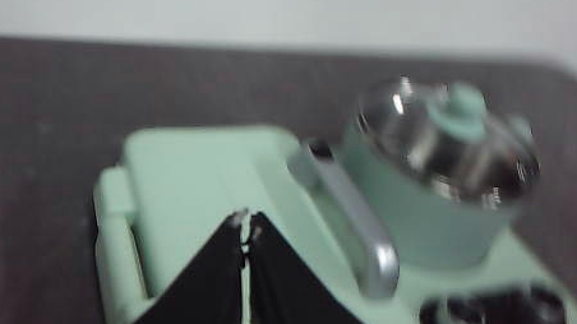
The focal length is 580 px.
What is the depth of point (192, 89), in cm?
74.1
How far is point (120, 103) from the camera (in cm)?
67.9
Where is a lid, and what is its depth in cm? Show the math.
Location: (435, 130)
Edge pixels: (375, 88), (529, 188)
Size in the image = sqrt((529 - 375)^2 + (188 - 88)^2) = 184 px
True size ≈ 14.8 cm
Distance from the camera = focal length * true size / size in the image = 580 * 14.8 / 184 = 46.7 cm
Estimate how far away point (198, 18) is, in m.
0.84
